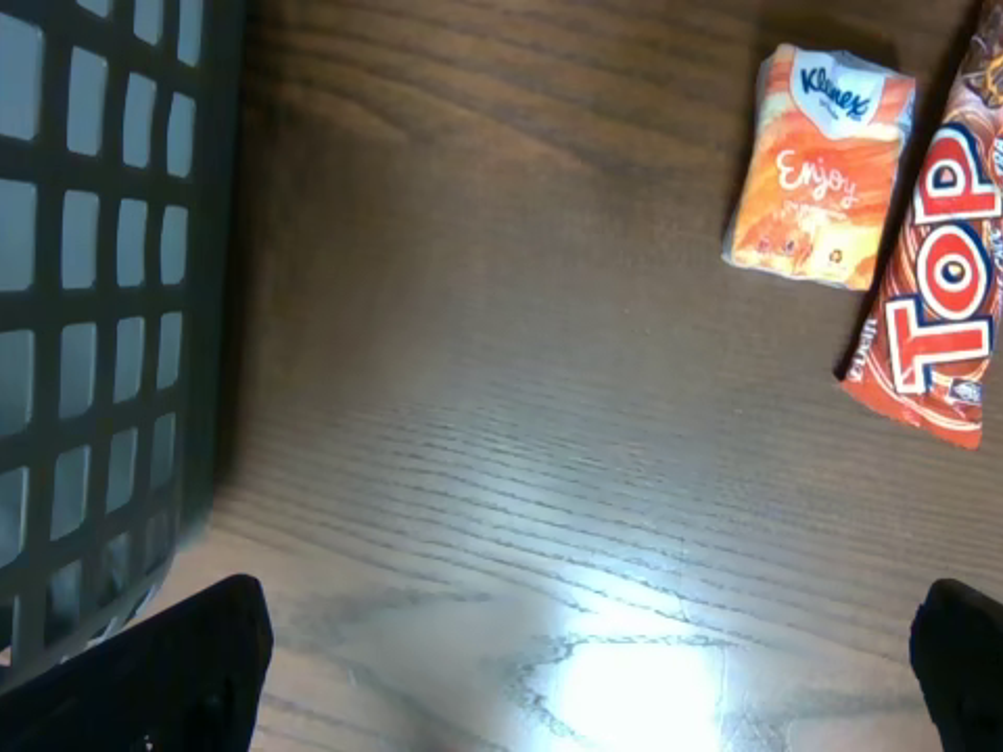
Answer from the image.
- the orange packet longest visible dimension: 77 mm
